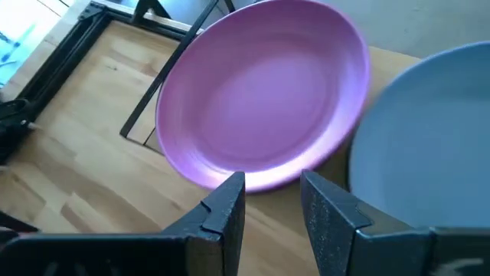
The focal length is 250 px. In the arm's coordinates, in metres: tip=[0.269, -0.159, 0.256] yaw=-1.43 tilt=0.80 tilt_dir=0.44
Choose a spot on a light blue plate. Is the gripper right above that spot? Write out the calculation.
Light blue plate: at (429, 130)
Spot straight below the gripper: (312, 222)
Offset right in the picture ≈ 0.104 m
Offset up in the picture ≈ 0.055 m
Picture right, in the arm's axes = (cos(yaw), sin(yaw)) = (cos(-1.43), sin(-1.43)) = (0.140, -0.990)
Picture up, in the arm's axes = (-sin(yaw), cos(yaw)) = (0.990, 0.140)
Move = offset right × picture right + offset up × picture up = 0.104 × (0.140, -0.990) + 0.055 × (0.990, 0.140) = (0.069, -0.095) m
Target = tip + move = (0.269, -0.159) + (0.069, -0.095) = (0.338, -0.254) m
Distance to move = √(0.069² + (-0.095)²) = 0.117 m
Lined up (within 0.02 m)? 0.117 ≥ 0.02, so no
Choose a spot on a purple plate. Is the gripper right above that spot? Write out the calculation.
Purple plate: at (264, 92)
Spot straight below the gripper: (312, 222)
Offset right in the picture ≈ -0.023 m
Offset up in the picture ≈ 0.105 m
Picture right, in the arm's axes = (cos(yaw), sin(yaw)) = (cos(-1.43), sin(-1.43)) = (0.140, -0.990)
Picture up, in the arm's axes = (-sin(yaw), cos(yaw)) = (0.990, 0.140)
Move = offset right × picture right + offset up × picture up = -0.023 × (0.140, -0.990) + 0.105 × (0.990, 0.140) = (0.101, 0.037) m
Target = tip + move = (0.269, -0.159) + (0.101, 0.037) = (0.370, -0.122) m
Distance to move = √(0.101² + 0.037²) = 0.108 m
Lined up (within 0.02 m)? 0.108 ≥ 0.02, so no
